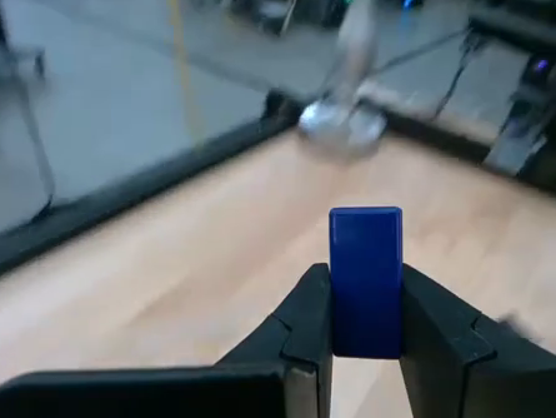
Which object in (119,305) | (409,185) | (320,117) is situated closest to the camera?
(119,305)

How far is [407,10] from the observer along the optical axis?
5356 mm

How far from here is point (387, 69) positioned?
3.460 metres

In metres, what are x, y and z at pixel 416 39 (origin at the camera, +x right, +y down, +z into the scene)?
(1.541, -1.880, 4.332)

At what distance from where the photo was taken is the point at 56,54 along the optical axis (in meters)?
3.113

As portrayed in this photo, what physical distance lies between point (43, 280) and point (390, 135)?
51.9cm

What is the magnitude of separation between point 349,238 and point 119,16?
4.603 m

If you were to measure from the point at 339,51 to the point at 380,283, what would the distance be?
509 mm

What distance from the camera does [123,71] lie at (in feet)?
9.722

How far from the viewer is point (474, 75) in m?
3.300

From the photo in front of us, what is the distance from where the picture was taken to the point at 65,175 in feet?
6.273

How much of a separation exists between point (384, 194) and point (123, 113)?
2.255 m

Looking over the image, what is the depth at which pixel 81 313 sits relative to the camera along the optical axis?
1.136 ft

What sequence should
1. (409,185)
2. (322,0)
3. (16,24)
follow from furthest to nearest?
(322,0)
(16,24)
(409,185)

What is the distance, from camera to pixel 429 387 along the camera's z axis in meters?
0.072

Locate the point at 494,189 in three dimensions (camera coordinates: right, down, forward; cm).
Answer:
(31.1, -2.8, 55.1)

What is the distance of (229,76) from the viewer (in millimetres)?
3095

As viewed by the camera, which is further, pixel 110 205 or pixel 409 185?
pixel 409 185

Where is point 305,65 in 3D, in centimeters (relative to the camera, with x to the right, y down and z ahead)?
(24.7, -124.3, 350.8)

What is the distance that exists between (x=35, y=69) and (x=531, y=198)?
314.8 cm

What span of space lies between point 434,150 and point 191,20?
163.63 inches

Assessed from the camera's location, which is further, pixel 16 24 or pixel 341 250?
pixel 16 24

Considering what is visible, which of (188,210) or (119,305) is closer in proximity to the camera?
(119,305)
